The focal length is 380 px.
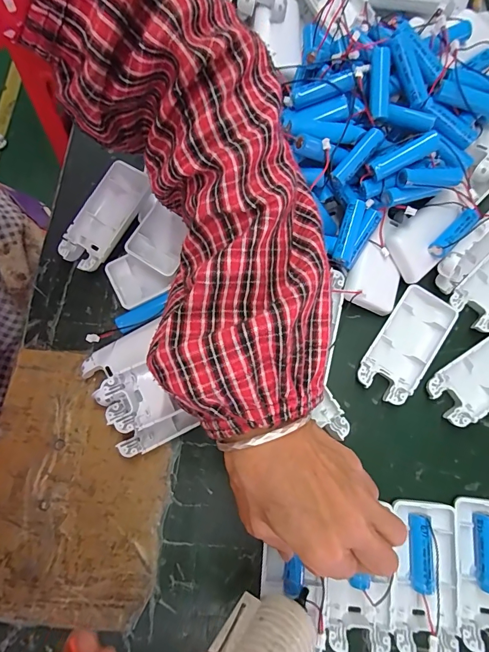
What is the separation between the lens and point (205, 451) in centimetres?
29.2

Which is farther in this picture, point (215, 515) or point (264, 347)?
point (215, 515)

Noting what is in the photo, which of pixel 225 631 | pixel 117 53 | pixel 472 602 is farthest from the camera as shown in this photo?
pixel 472 602

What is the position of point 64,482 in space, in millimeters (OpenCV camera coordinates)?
(-135, 117, 283)

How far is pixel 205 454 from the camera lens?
0.292m

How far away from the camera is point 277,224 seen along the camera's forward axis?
0.651 feet

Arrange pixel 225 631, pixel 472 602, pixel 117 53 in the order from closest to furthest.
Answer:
pixel 117 53
pixel 225 631
pixel 472 602

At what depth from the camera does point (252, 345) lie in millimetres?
183

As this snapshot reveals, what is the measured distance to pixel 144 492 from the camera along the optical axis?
0.284 metres

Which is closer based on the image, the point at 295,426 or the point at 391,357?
the point at 295,426

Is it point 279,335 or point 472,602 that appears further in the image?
point 472,602

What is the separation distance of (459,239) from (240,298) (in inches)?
7.67

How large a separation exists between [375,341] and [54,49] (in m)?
0.272

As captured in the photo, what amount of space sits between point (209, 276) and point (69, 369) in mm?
179

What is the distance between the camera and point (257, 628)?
0.694 ft

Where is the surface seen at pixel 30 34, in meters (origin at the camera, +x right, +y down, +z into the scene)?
(-0.095, -0.130, 0.168)

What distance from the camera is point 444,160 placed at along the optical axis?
0.982ft

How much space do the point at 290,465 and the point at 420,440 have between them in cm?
14.8

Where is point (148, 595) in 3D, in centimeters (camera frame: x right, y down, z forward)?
(-6.8, 19.1, 26.8)

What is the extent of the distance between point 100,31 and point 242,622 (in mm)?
309

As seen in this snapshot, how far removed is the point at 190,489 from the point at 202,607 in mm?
79

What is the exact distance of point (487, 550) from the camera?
26.2cm

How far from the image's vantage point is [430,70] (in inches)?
11.14
